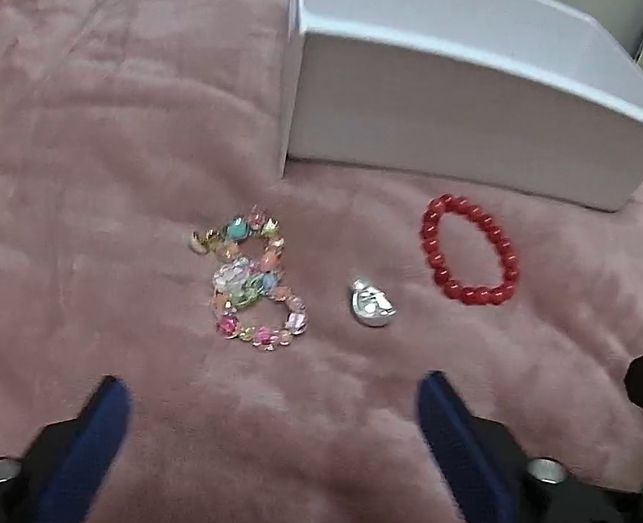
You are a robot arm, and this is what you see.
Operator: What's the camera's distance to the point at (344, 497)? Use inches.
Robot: 6.7
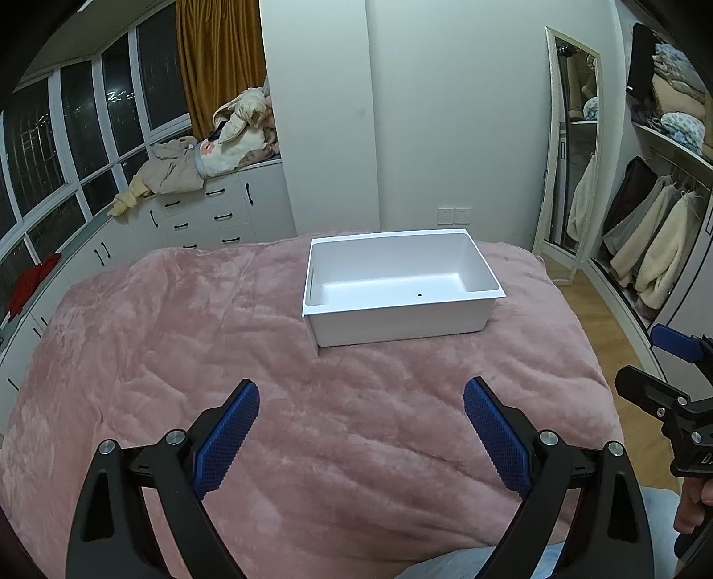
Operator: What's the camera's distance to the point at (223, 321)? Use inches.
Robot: 19.2
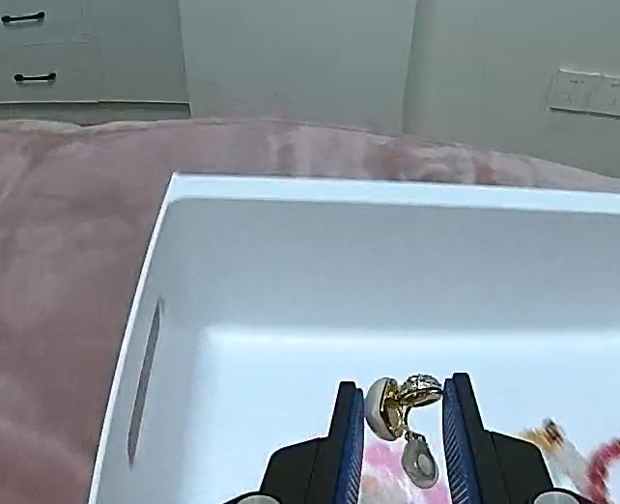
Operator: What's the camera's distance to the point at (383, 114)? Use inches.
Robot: 39.3
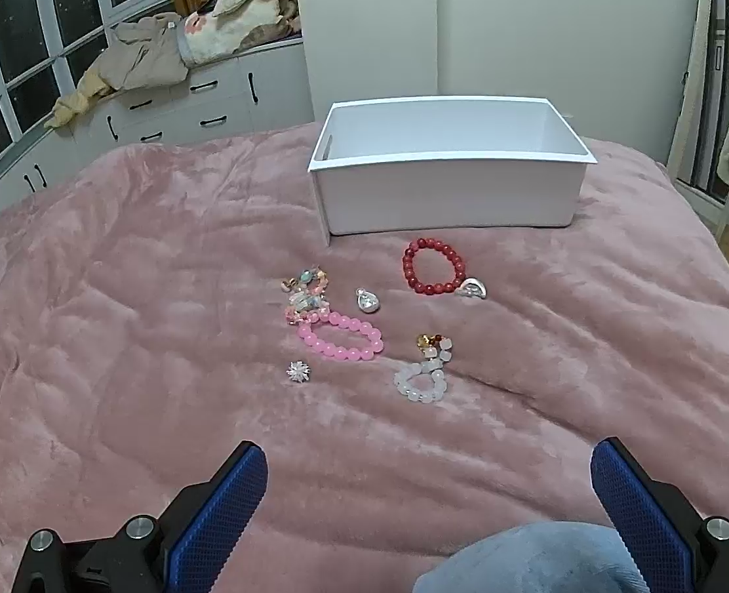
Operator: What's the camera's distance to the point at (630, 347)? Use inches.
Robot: 11.6
